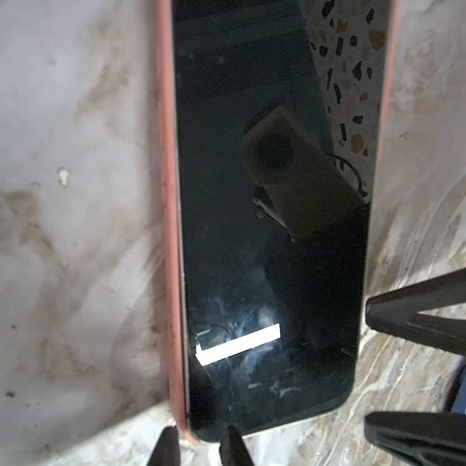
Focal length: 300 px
1. Suppose the gripper extends 2 inches forward. Do the fingertips end up short of the point level with the black-screened phone at column 267, row 228? Yes or no?
no
2. Judging by the photo, is the black-screened phone at column 267, row 228 more to the left or more to the right than the pink phone case at column 170, row 228?
right
